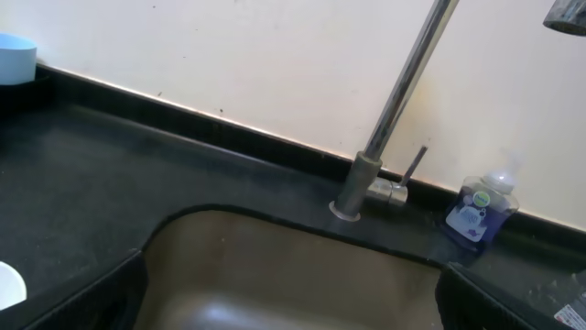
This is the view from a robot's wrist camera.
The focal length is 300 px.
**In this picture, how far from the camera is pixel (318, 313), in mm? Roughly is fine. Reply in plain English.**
Seen from the camera, pixel (318, 313) lies at a depth of 418 millimeters.

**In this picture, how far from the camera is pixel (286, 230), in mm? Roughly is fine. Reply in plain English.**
Seen from the camera, pixel (286, 230) lies at a depth of 373 millimeters.

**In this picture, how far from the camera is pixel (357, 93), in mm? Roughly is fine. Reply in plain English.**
Seen from the camera, pixel (357, 93) lies at a depth of 450 millimeters.

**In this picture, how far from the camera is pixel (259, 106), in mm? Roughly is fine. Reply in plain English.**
Seen from the camera, pixel (259, 106) lies at a depth of 464 millimeters.

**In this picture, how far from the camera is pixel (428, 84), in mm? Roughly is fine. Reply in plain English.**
Seen from the camera, pixel (428, 84) lies at a depth of 443 millimeters.

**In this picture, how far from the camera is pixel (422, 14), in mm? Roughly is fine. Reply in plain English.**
Seen from the camera, pixel (422, 14) lies at a depth of 404 millimeters.

